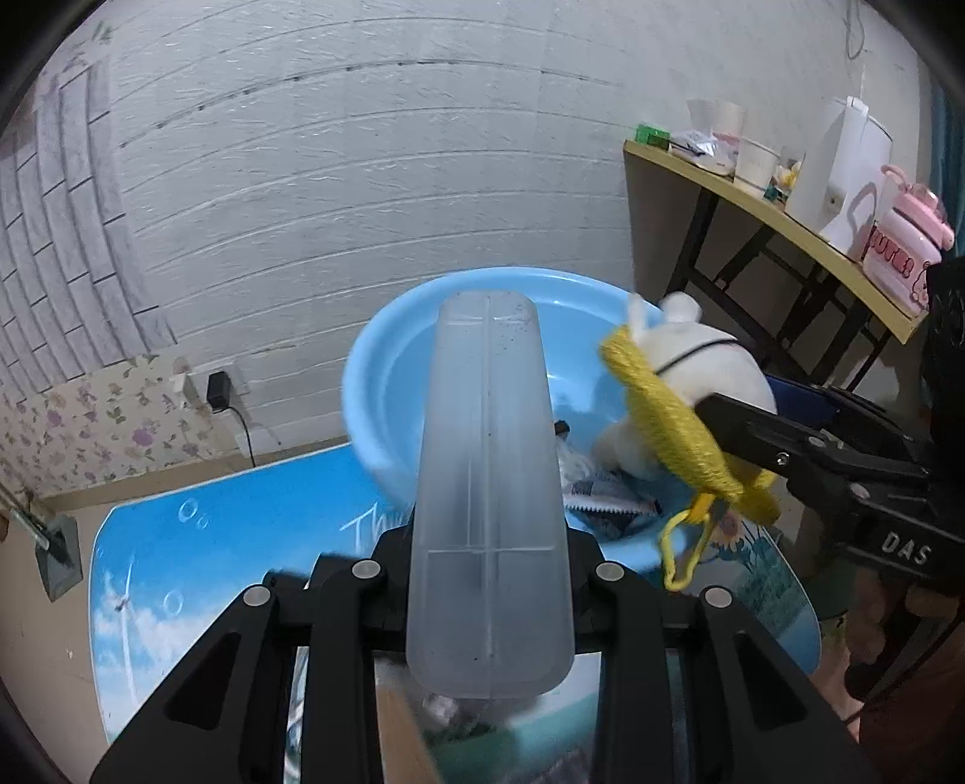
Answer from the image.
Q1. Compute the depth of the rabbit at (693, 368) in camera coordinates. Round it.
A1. About 13 centimetres.

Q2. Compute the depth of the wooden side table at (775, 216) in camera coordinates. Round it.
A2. About 33 centimetres.

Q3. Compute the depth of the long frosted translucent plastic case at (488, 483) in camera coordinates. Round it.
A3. About 8 centimetres.

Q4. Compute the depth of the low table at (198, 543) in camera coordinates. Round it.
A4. About 21 centimetres.

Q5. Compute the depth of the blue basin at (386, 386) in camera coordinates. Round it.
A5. About 23 centimetres.

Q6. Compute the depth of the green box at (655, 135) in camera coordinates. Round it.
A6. About 49 centimetres.

